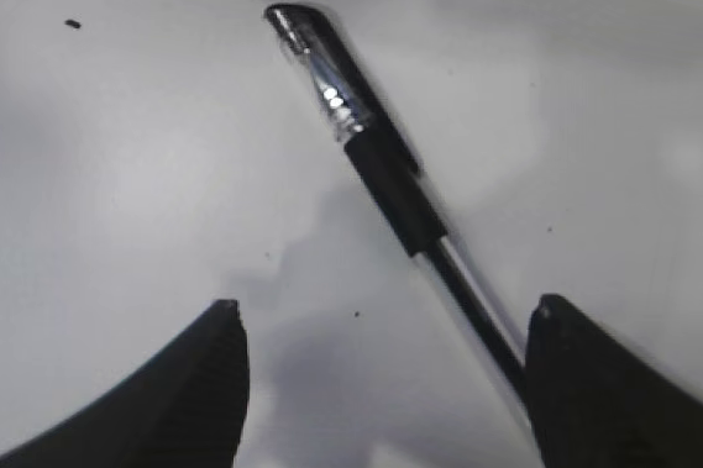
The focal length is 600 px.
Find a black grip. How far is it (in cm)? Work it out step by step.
Pixel: (394, 189)
Endpoints: (361, 134), (429, 246)
Apparent span = √((429 − 361)² + (246 − 134)²) = 131 px
True span ≈ 3.0 cm
Depth = focal length × true span / apparent span = 600 × 3.0 / 131 = 13.7 cm
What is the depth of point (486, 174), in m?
0.14
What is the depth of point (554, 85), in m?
0.14
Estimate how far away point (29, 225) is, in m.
0.15
